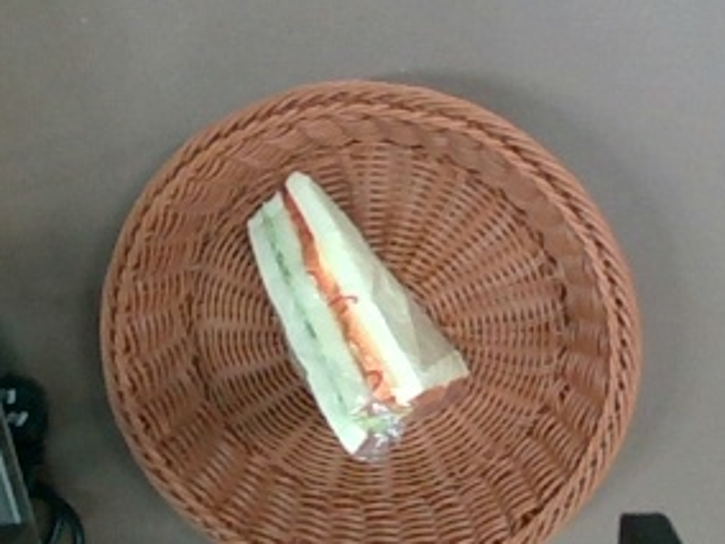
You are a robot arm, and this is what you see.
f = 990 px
Input: distance from the point at (x=698, y=481) to the point at (x=672, y=1), in cm? No need to be exact.
Output: About 29 cm, straight-line.
Input: Quick one: depth of the point at (x=34, y=213), in cm? No need to be exact.
Output: I'd estimate 60 cm.
Input: So how far away from us is the point at (x=335, y=203) in this picture, in cm? No need to be exact.
Output: About 56 cm from the camera.
Input: I'm trying to tell which is farther from the camera, the point at (x=149, y=519) or the point at (x=578, y=287).
Output: That's the point at (x=149, y=519).
Input: At what distance from the camera does the point at (x=419, y=417) appear, in cm? No need to be exact.
Output: 60 cm or so.
Input: What is the depth value of the point at (x=698, y=481), in cm? No need to be exact.
Output: Depth: 60 cm.
